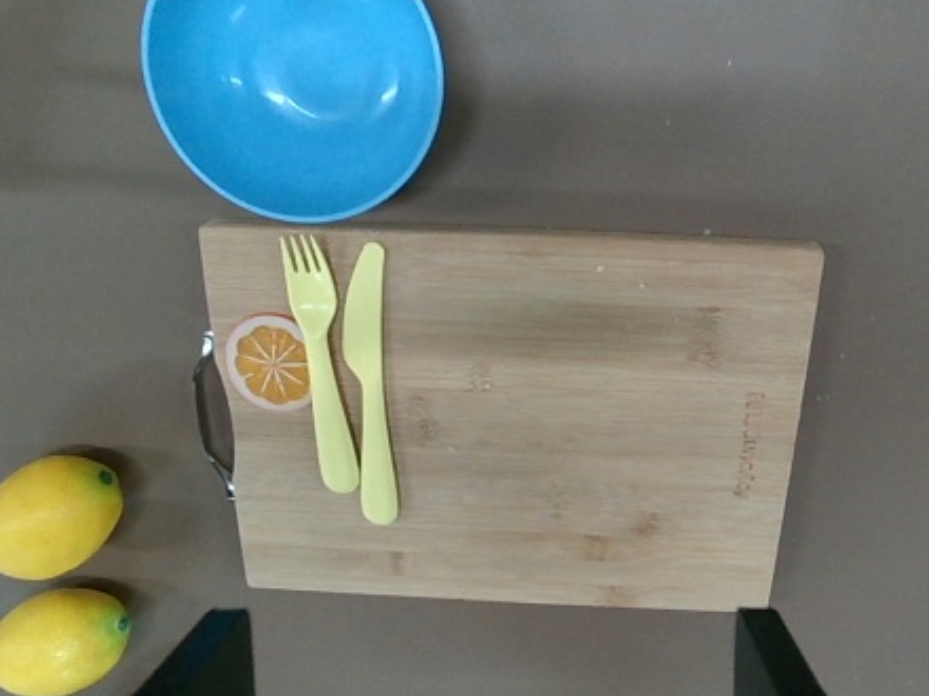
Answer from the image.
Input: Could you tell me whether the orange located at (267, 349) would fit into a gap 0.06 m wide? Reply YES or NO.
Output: YES
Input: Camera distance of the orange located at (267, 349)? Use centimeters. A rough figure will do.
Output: ~45 cm
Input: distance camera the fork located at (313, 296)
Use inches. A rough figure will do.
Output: ~17 in
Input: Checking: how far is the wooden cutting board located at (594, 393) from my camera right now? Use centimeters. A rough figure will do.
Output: ~46 cm
